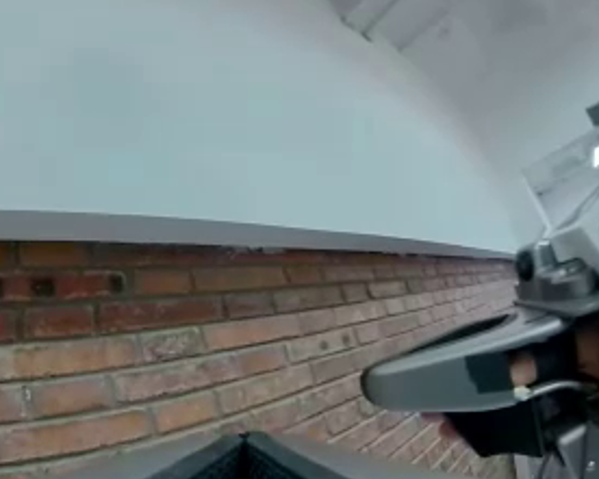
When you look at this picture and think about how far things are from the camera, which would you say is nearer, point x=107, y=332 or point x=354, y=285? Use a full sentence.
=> Out of point x=107, y=332 and point x=354, y=285, closest to the camera is point x=107, y=332.
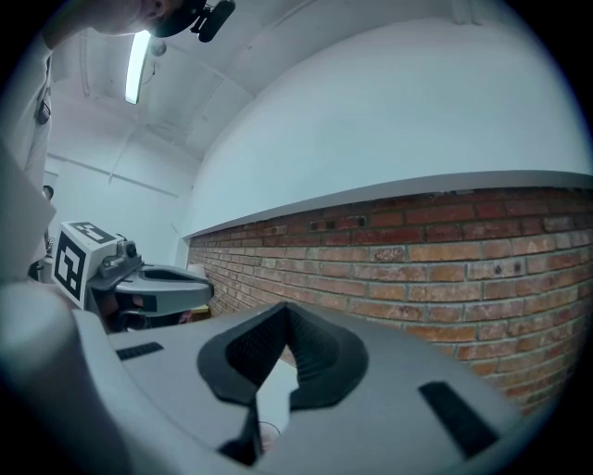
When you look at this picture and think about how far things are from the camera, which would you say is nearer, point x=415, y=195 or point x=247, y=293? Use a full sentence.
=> Out of point x=415, y=195 and point x=247, y=293, closest to the camera is point x=415, y=195.
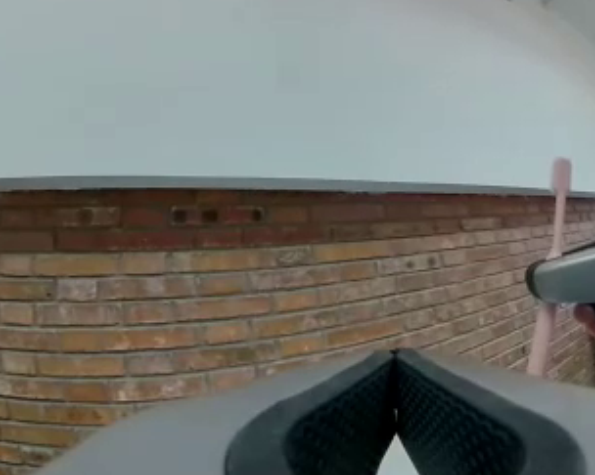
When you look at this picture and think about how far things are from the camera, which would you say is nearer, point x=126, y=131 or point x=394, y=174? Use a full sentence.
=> Out of point x=126, y=131 and point x=394, y=174, closest to the camera is point x=126, y=131.
